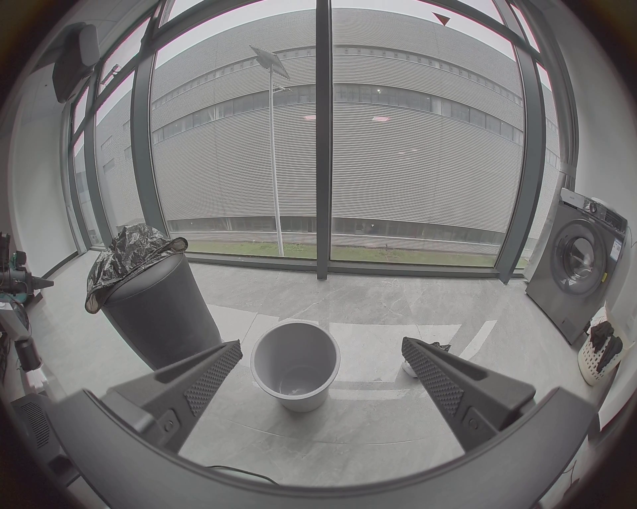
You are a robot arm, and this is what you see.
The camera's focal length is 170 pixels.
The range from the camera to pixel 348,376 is 54.6 centimeters.
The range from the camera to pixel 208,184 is 102.2 centimeters.
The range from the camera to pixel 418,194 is 88.7 centimeters.
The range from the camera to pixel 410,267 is 107.5 centimeters.
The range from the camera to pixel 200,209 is 112.0 centimeters.
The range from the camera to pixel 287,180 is 96.9 centimeters.
